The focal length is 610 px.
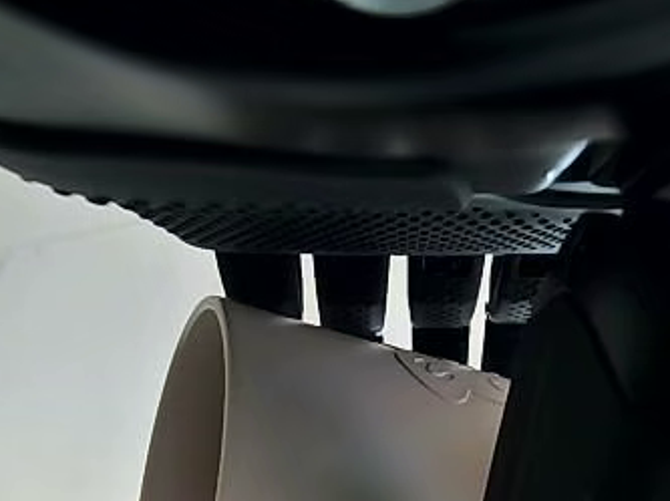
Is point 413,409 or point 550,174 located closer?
point 550,174

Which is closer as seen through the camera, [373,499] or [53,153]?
[53,153]

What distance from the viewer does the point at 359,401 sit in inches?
4.00

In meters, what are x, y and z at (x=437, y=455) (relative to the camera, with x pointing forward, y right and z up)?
(0.101, 0.018, -0.036)

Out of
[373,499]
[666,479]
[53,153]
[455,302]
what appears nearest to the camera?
[666,479]

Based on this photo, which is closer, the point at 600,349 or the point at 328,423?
the point at 600,349

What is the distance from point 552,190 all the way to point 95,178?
53 millimetres

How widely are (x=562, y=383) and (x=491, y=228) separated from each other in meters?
0.033

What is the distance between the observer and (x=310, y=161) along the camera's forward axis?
0.211ft

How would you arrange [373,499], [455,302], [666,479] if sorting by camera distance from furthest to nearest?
[455,302], [373,499], [666,479]

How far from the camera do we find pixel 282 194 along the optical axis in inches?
2.77

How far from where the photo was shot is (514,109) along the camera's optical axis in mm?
56

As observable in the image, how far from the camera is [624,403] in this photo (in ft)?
0.176

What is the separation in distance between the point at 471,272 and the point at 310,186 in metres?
0.078

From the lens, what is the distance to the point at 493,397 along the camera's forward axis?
114mm

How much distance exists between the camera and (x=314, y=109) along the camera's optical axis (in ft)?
0.193

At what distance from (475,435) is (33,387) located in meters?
0.612

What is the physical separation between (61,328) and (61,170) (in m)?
0.618

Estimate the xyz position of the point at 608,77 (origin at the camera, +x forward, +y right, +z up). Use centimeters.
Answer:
(5.2, 2.3, 1.4)

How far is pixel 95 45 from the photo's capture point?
58 millimetres

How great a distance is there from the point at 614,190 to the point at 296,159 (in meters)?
0.035

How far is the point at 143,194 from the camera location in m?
0.076

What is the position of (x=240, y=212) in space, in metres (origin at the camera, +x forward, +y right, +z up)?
(0.091, -0.013, 0.005)
